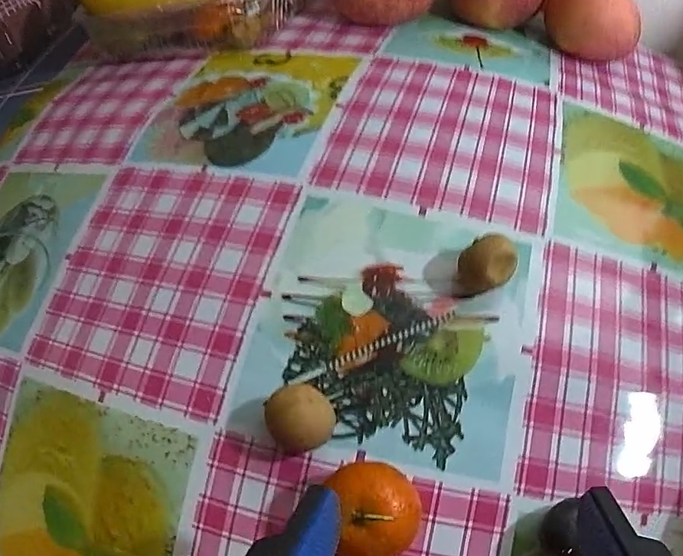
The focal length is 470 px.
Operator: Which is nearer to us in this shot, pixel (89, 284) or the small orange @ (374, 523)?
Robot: small orange @ (374, 523)
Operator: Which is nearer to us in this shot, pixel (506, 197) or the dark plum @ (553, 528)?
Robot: dark plum @ (553, 528)
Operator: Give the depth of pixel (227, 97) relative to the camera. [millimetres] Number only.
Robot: 292
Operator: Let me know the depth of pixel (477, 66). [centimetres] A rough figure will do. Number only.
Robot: 30
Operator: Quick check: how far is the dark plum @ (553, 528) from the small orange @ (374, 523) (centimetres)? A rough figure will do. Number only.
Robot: 7
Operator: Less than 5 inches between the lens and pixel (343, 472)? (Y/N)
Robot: N
